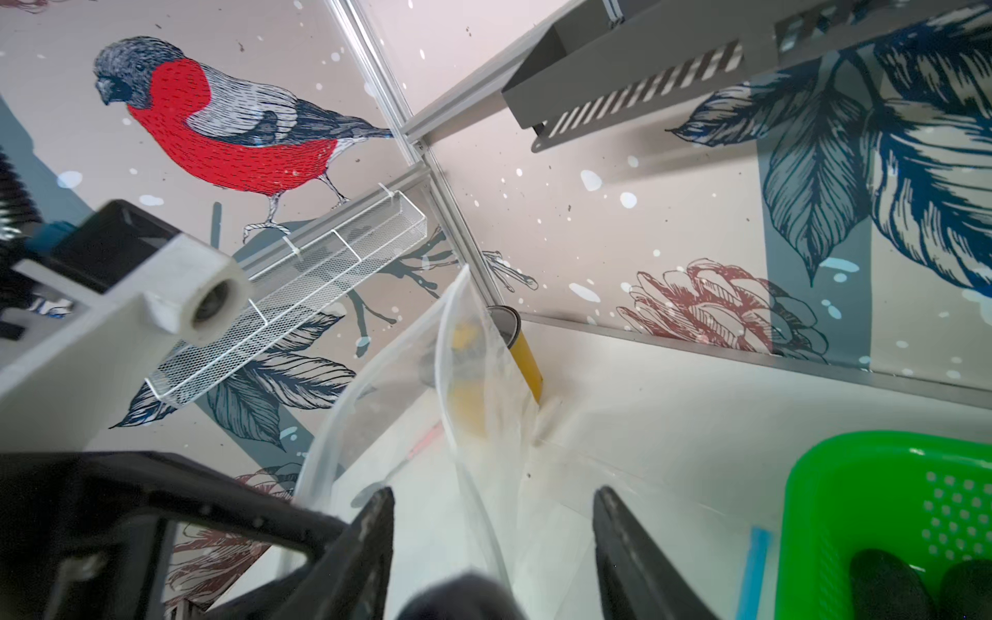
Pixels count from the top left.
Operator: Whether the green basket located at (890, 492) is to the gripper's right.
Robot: yes
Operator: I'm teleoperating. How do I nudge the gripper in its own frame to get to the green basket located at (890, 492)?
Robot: right by 279 mm, down by 131 mm, forward by 104 mm
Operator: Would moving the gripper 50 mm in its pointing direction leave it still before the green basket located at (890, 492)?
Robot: yes
